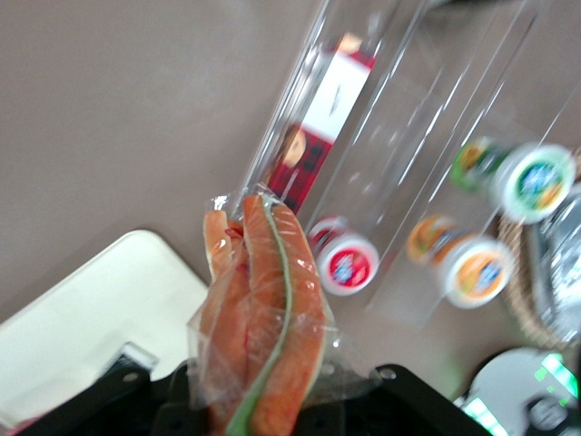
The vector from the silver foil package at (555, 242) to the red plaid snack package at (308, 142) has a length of 0.414 m.
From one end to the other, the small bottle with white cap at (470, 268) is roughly 0.092 m.
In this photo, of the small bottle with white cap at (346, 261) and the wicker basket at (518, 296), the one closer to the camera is the small bottle with white cap.
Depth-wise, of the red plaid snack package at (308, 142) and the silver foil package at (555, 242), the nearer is the red plaid snack package.
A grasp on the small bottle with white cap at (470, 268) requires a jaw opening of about 0.057 m.
